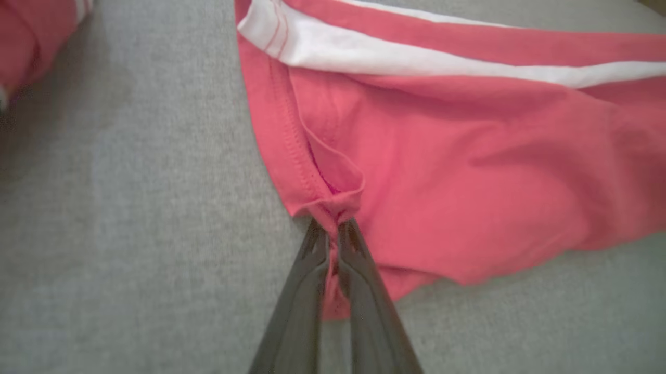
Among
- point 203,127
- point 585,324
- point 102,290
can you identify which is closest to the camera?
point 102,290

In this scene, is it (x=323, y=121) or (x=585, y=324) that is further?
(x=585, y=324)

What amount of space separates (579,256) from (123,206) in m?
0.21

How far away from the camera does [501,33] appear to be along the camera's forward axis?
0.414ft

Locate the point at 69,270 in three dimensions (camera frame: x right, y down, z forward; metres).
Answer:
(-0.086, 0.024, 0.078)

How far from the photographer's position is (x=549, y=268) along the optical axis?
125mm

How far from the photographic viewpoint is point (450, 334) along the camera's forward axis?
0.10 meters

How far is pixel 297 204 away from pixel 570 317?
0.15 metres

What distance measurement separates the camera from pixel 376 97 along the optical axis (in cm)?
11.5

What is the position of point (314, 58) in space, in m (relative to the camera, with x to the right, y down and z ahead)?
(-0.008, -0.059, 0.107)

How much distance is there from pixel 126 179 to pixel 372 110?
0.330 feet

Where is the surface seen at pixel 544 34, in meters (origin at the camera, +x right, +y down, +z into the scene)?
(0.119, -0.092, 0.136)

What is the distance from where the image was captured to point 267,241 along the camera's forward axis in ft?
0.31

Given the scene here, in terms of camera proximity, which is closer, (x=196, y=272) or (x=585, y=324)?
(x=196, y=272)

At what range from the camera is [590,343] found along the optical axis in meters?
0.12

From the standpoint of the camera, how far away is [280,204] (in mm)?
100

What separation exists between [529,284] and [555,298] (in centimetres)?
1.8

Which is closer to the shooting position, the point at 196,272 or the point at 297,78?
the point at 196,272

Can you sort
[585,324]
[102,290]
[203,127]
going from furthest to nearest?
[585,324], [203,127], [102,290]

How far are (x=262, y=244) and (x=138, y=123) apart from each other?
0.220 feet

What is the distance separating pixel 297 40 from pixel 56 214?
11.0 centimetres

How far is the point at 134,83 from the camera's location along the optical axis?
0.328 feet

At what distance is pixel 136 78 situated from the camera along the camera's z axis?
101 mm
